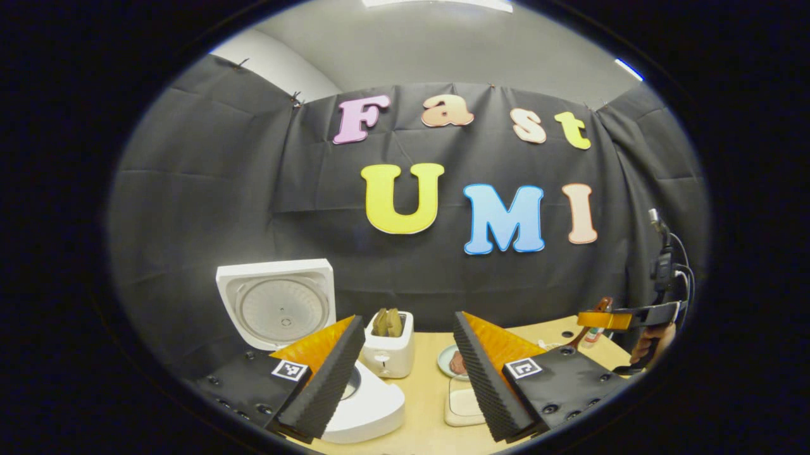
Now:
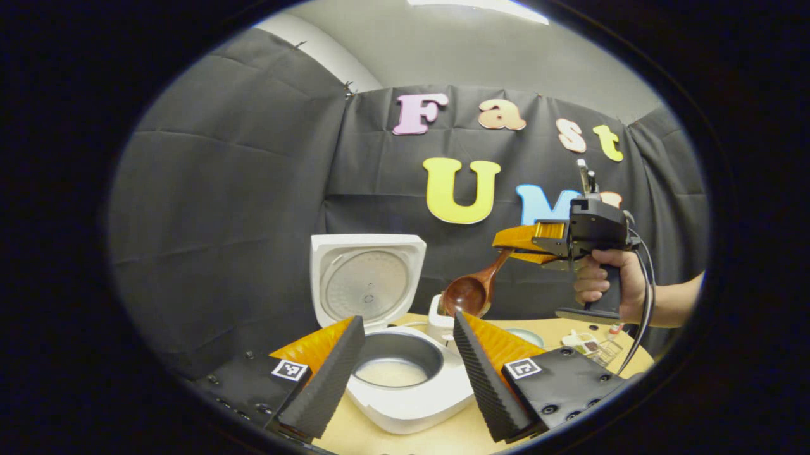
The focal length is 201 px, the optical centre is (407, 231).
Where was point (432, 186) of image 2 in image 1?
[371, 196]
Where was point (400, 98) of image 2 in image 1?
[342, 105]
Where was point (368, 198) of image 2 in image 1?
[310, 214]
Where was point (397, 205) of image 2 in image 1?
[338, 219]
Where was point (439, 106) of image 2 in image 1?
[380, 109]
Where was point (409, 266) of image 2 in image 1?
[318, 291]
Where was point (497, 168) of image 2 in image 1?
[440, 170]
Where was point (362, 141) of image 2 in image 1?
[304, 155]
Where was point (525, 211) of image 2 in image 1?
[475, 214]
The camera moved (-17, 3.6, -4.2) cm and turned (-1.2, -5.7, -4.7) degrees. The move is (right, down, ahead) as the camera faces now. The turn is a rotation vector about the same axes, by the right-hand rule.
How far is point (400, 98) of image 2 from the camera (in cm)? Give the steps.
Match in image 1: (342, 105)
Lens distortion: too large to triangulate
Depth ≈ 94.3 cm
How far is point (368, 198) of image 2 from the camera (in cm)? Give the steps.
Match in image 1: (310, 214)
Lens distortion: too large to triangulate
Depth ≈ 95.0 cm
